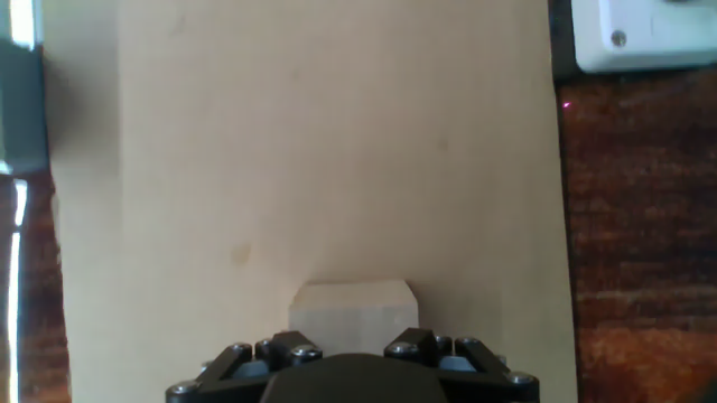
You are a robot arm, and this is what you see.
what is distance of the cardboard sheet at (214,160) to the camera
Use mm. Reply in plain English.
From the viewpoint of this photo, the cardboard sheet at (214,160) is 288 millimetres away.

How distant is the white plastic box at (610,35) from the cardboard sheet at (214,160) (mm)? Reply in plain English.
The distance of the cardboard sheet at (214,160) from the white plastic box at (610,35) is about 219 millimetres.

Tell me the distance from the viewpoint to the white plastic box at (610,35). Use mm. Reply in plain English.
The image puts the white plastic box at (610,35) at a depth of 254 millimetres.

